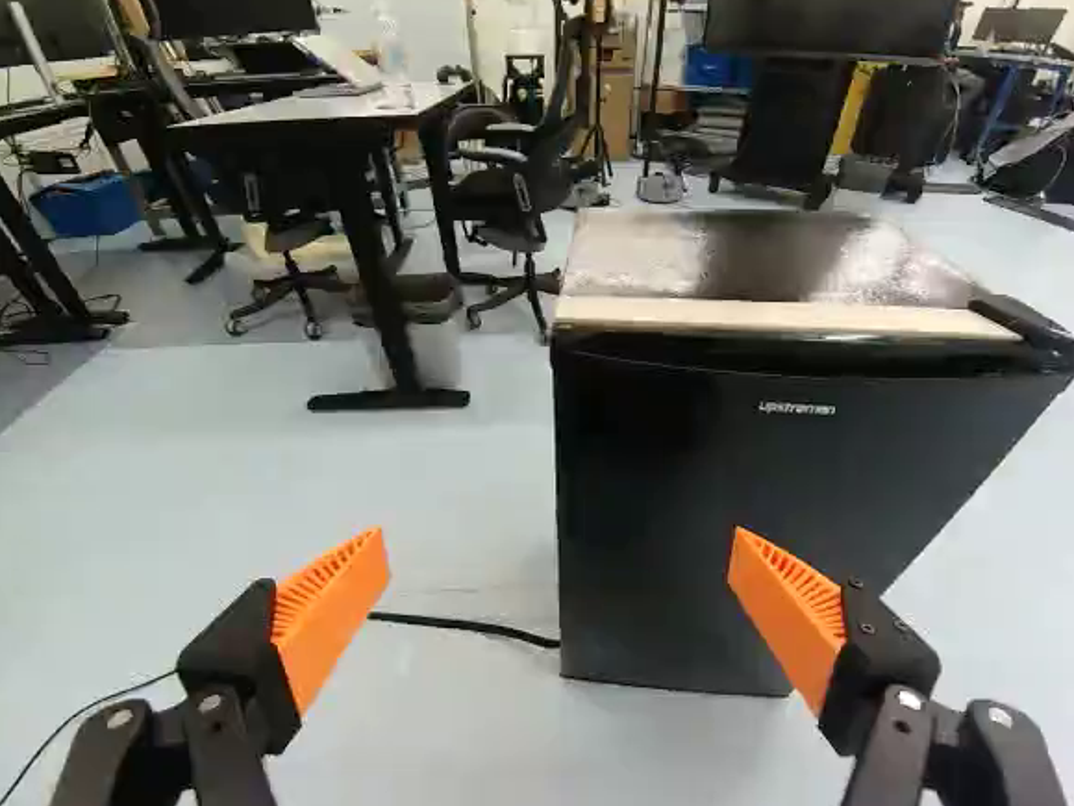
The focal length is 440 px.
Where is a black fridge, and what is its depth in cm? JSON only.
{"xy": [665, 475], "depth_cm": 49.3}
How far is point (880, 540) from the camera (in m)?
0.535
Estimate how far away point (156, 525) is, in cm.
113.4
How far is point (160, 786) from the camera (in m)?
0.100
